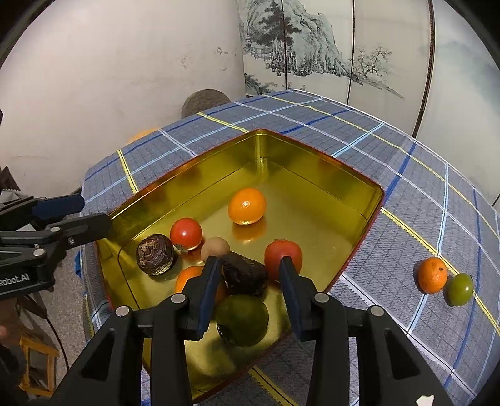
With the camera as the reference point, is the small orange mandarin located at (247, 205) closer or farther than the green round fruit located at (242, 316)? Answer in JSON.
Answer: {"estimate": "farther"}
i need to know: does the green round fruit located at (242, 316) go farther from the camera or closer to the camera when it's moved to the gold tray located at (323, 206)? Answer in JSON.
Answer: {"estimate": "farther"}
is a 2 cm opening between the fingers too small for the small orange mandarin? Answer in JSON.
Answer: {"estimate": true}
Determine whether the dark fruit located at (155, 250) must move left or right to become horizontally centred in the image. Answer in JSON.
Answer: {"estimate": "right"}
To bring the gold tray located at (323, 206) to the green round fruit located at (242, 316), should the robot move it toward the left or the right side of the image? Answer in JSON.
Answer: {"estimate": "left"}
